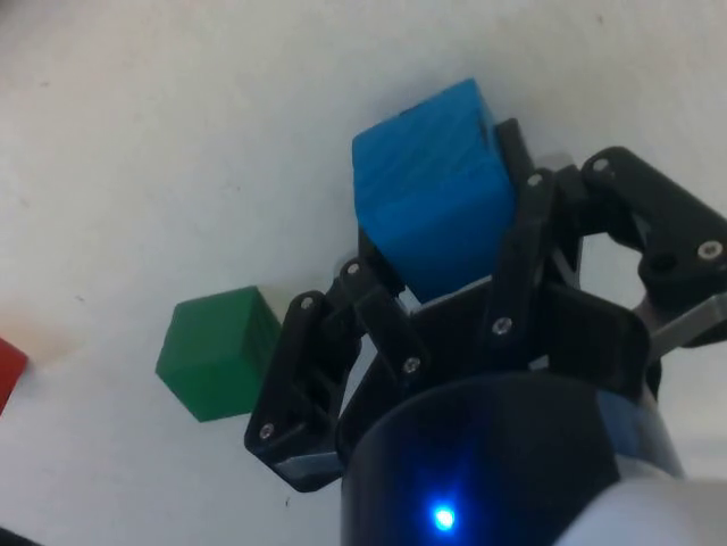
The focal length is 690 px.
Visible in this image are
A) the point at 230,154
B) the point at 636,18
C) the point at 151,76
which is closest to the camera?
the point at 636,18

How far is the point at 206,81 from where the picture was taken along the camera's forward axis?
29.6 centimetres

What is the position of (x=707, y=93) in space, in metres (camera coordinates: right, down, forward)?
(0.144, -0.081, 0.294)

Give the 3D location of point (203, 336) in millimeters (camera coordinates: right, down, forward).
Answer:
(-86, 27, 366)

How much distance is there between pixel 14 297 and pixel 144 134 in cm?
14.6

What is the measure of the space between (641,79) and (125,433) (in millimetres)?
394

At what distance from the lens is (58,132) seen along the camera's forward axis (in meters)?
0.32

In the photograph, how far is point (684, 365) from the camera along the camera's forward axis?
41.8 centimetres

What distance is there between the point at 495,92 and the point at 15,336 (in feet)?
1.02

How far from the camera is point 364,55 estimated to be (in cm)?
28.5

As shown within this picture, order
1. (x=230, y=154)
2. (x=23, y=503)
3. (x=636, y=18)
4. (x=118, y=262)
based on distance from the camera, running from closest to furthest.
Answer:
(x=636, y=18) → (x=230, y=154) → (x=118, y=262) → (x=23, y=503)

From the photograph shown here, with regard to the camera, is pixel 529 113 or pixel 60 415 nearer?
pixel 529 113

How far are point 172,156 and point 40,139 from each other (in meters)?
0.06

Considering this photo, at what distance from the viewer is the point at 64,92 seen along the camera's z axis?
301 mm

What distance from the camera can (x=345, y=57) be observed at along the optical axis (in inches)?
11.26

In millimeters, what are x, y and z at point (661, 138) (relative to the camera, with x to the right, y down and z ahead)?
(131, -65, 309)

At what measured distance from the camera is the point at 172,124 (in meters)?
0.31

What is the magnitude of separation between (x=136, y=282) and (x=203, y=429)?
0.14 m

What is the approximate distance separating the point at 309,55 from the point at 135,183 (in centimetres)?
11.0

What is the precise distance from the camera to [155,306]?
1.297ft

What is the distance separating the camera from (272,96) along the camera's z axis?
30.0 centimetres

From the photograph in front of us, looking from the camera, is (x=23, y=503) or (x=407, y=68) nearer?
(x=407, y=68)

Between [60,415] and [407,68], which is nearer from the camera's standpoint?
[407,68]
